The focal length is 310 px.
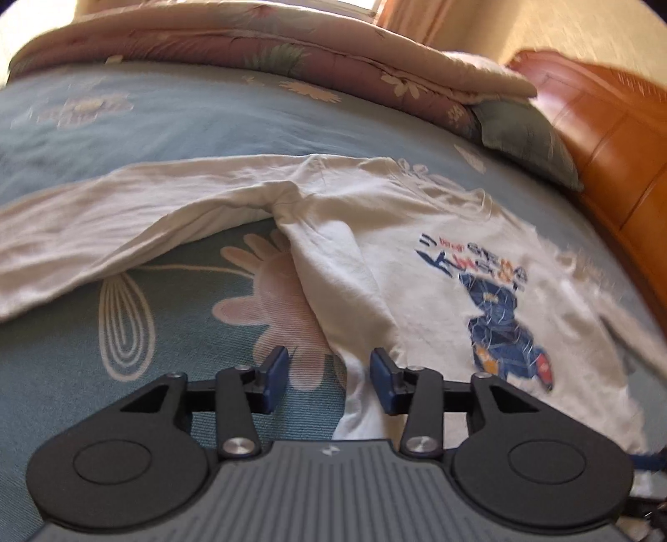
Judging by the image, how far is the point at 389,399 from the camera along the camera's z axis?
0.102 meters

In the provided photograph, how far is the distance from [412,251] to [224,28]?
2.651ft

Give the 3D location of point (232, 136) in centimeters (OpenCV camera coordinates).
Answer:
(-11.6, -17.3, 32.9)

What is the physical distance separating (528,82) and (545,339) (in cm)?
96.5

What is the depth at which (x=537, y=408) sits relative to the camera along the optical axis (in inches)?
2.50

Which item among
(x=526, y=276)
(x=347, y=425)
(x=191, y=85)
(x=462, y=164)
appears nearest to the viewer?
(x=347, y=425)

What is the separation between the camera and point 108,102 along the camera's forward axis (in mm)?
332

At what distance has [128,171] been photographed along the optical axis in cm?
21.2

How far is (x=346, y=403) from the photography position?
146 millimetres

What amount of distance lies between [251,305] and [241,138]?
247 mm

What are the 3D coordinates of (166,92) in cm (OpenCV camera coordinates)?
(-27.7, -32.2, 40.3)

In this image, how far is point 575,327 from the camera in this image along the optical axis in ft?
0.871

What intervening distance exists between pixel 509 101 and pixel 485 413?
105.1 centimetres

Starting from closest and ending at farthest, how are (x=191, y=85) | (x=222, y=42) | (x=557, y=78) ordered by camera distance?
(x=191, y=85)
(x=222, y=42)
(x=557, y=78)

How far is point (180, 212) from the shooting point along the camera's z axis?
0.567ft

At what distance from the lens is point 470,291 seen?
0.826ft

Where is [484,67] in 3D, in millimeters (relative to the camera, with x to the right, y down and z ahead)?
(480, -665, 708)

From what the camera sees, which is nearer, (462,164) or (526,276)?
(526,276)

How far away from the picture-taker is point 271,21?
59.2cm

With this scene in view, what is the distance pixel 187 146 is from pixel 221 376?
11.10 inches

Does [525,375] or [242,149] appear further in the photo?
[242,149]

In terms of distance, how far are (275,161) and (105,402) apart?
27.4cm

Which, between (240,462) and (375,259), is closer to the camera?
(240,462)
